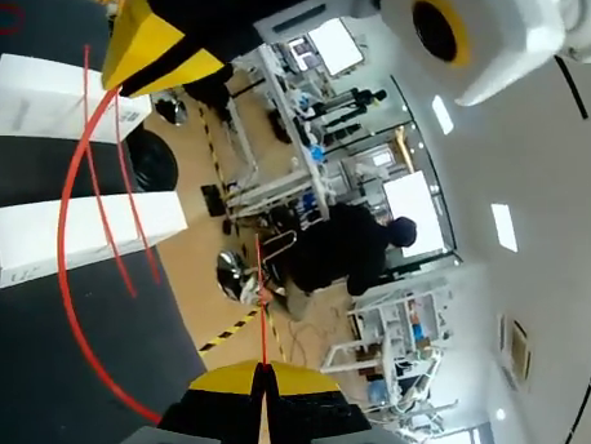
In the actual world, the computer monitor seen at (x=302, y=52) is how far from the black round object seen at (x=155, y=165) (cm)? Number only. 188.1
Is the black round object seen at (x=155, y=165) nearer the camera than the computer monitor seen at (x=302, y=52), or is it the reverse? black round object
